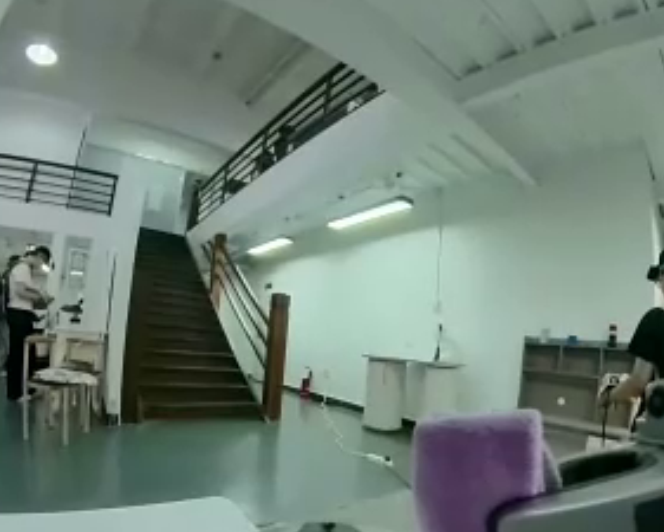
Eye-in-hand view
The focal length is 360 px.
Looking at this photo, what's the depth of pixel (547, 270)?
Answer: About 2.68 meters.
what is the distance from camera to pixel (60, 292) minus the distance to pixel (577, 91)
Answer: About 2.44 meters.
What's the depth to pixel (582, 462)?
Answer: About 0.16 meters.
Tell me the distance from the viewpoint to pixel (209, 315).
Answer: About 4.35 meters.
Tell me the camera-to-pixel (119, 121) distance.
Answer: About 5.91 meters.
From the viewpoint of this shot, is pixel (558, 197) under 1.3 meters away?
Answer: Nope.
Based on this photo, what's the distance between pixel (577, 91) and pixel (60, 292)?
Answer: About 6.21 meters.
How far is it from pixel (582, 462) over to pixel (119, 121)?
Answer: About 7.50 meters.
